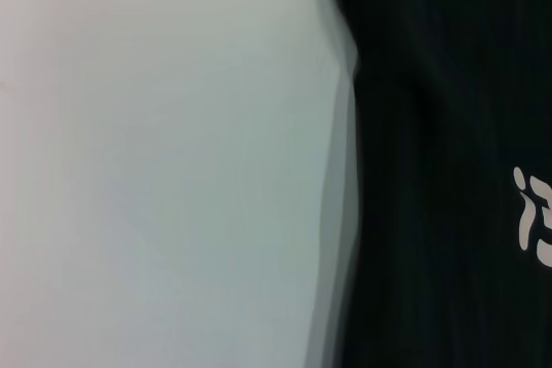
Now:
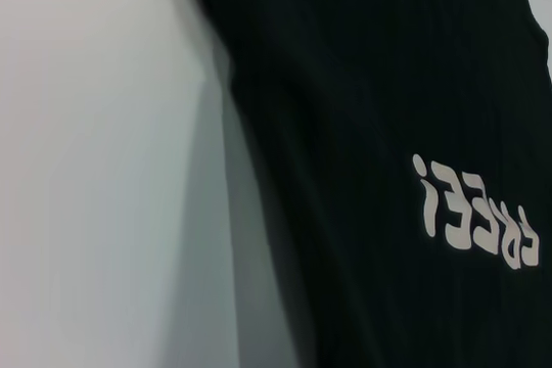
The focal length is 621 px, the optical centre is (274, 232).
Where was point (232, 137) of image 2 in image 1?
[354, 131]
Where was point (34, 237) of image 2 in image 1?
[187, 204]
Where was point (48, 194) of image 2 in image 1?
[201, 166]
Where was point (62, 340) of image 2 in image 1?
[202, 299]
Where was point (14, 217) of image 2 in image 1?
[174, 183]
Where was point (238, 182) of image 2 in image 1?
[355, 175]
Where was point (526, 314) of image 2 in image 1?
out of view
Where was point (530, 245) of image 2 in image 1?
out of view
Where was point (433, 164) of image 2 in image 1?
[532, 179]
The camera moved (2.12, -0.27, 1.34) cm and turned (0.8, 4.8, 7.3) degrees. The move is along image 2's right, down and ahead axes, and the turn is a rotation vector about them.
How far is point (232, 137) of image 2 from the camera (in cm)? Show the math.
In image 1: (354, 131)
Lens distortion: small
Corrected for the turn = (354, 131) rotated by (-0.8, -4.8, -7.3) degrees = (289, 135)
Shift in x = 289 - 232 = 57 px
Pixels from centre = 289 - 274 = 15 px
Depth = (focal length * move right - pixels from centre * move ahead) / shift = (621 * 2.12 - 15 * 1.34) / 57 = (1316.52 - 20.1) / 57 = 1296.42 / 57 = 22.7 cm
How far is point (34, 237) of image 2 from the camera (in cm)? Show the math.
In image 1: (187, 204)
Lens distortion: small
Corrected for the turn = (187, 204) rotated by (-0.8, -4.8, -7.3) degrees = (131, 227)
Shift in x = 131 - 34 = 97 px
Pixels from centre = 131 - 274 = -143 px
Depth = (focal length * move right - pixels from centre * move ahead) / shift = (621 * 2.12 - (-143) * 1.34) / 97 = (1316.52 - (-191.62)) / 97 = 1508.14 / 97 = 15.5 cm
